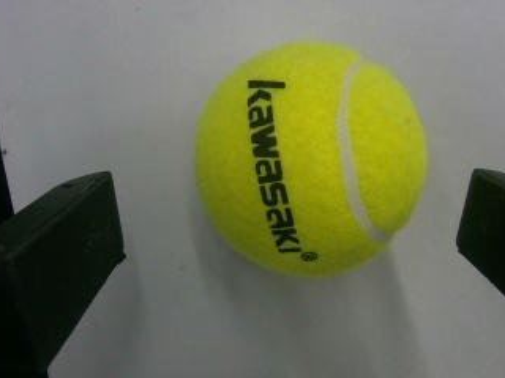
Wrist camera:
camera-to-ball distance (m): 0.075
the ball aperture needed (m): 0.059
